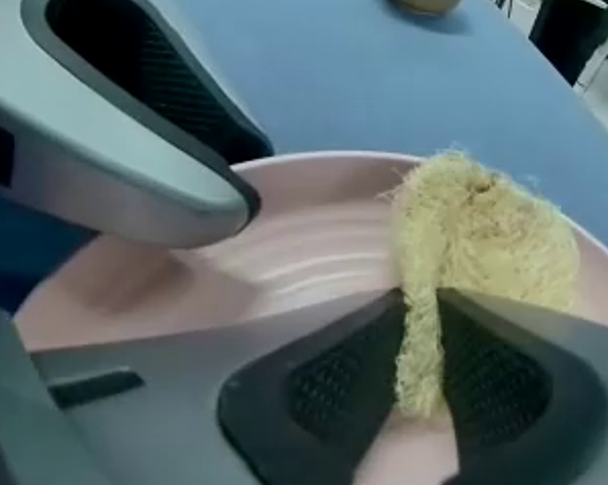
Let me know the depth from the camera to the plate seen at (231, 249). 123mm
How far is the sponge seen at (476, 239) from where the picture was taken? 106mm
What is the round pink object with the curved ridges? It looks like a shallow plate or bowl.
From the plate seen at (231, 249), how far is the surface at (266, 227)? 15mm
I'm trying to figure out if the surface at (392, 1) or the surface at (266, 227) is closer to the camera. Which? the surface at (266, 227)
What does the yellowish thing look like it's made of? It seems to be made of coarse, tangled plant-like fibers.
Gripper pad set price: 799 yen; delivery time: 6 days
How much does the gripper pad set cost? 799 yen
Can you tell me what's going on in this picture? A gripper with dark padded tips is pinching a pale yellow, stringy object over a pink dish on a blue surface, with another gray and black device reaching in from the left.
